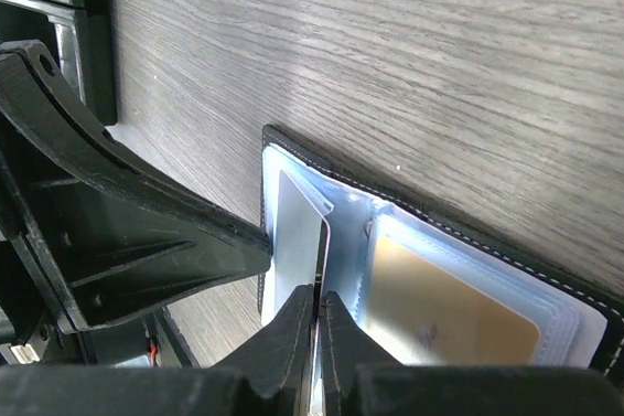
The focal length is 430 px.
L/R offset to the yellow card at (430, 319) from the tips, in centimeters? Positive means right. +3
Which way should the end effector shift to line up with the card holder at (562, 317), left or right? right
